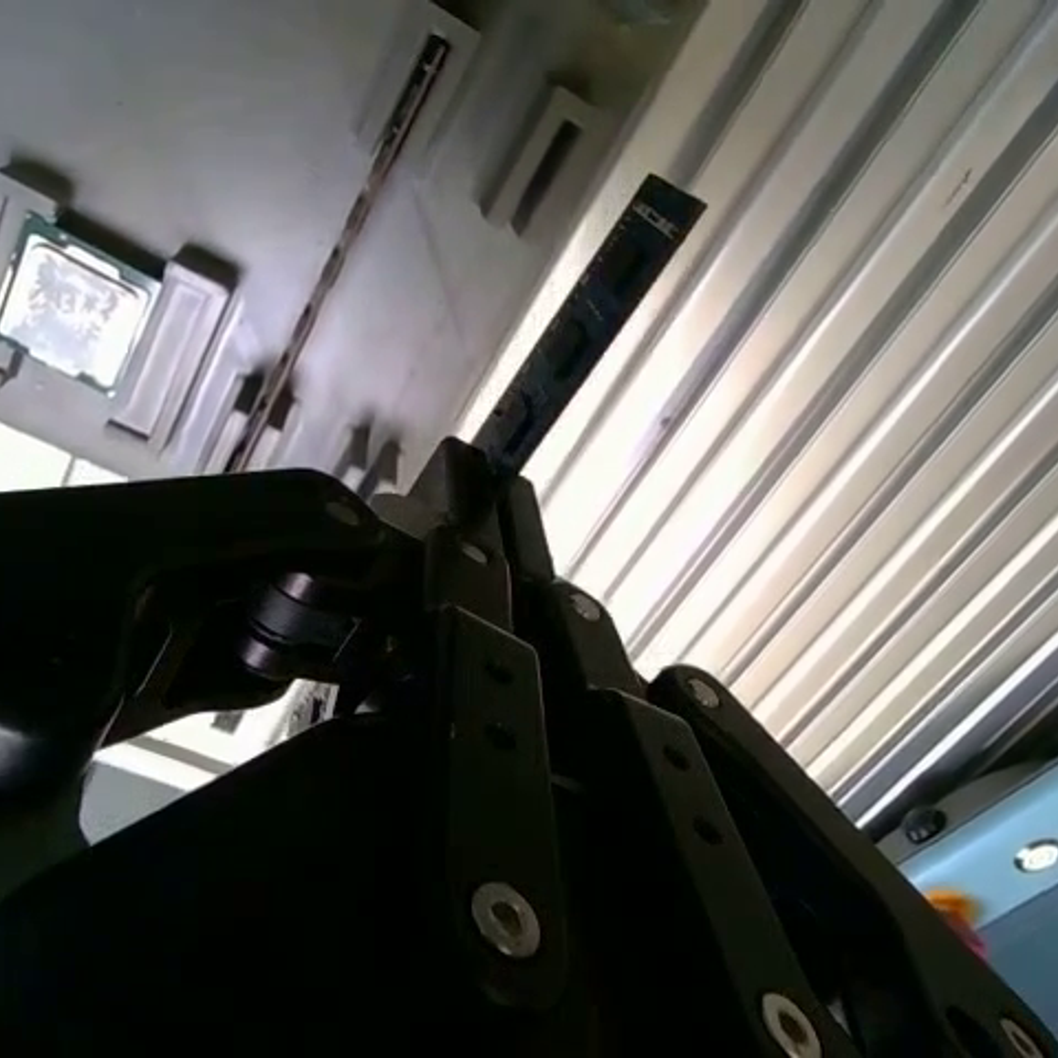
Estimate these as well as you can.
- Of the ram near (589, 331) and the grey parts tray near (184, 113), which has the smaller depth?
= ram
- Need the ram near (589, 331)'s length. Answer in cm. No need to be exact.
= 5
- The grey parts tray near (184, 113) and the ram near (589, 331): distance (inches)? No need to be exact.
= 6
